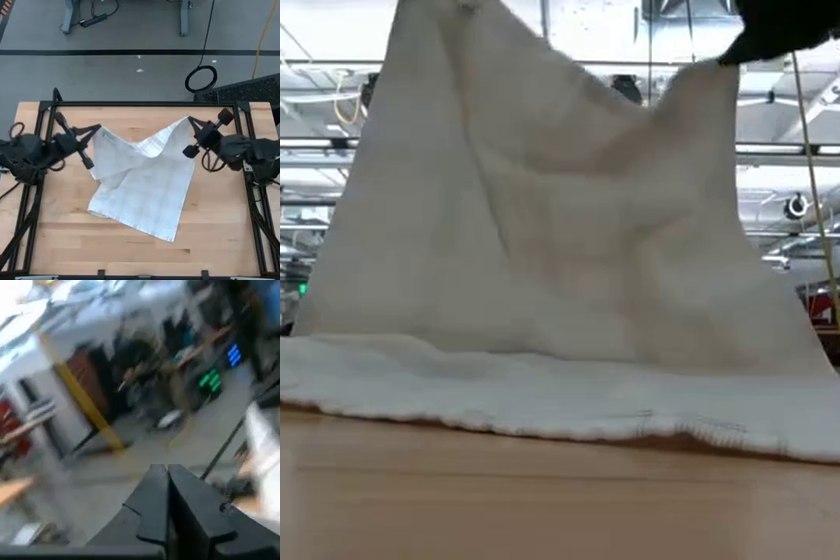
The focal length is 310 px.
Question: Give me the depth of the spot at pixel (12, 387). (Unit: feet)
Answer: 14.5

Question: Find the real distance, not the image one, between the spot at pixel (138, 315) and the spot at pixel (231, 491). (Unit: feet)
Answer: 13.6

Question: The spot at pixel (231, 491) closer than 6 feet to the lens? Write 1 for yes and 0 for no.
Answer: 1

Question: Compute the norm of the vector from the spot at pixel (64, 316) to the spot at pixel (12, 387). (Unit: feet)
Answer: 4.2

Question: In this picture, how far from the camera is the spot at pixel (138, 315) in feet?
Answer: 15.0

Question: What distance is the spot at pixel (64, 316) from the camera at in feet?
Answer: 15.2

